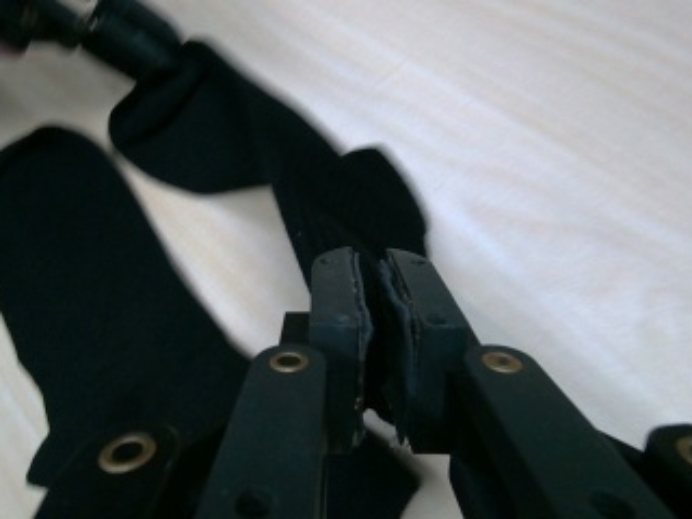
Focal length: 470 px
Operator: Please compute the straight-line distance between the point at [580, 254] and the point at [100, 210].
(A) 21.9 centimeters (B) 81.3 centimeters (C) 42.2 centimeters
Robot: (A) 21.9 centimeters
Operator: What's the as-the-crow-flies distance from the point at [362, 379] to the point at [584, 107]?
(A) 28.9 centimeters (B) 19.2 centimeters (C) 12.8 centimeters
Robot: (B) 19.2 centimeters
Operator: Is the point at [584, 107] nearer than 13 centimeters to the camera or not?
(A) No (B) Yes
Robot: (A) No
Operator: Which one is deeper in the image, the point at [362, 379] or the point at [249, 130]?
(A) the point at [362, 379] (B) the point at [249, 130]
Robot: (B) the point at [249, 130]
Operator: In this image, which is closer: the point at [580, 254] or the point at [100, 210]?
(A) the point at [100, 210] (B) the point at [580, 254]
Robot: (B) the point at [580, 254]
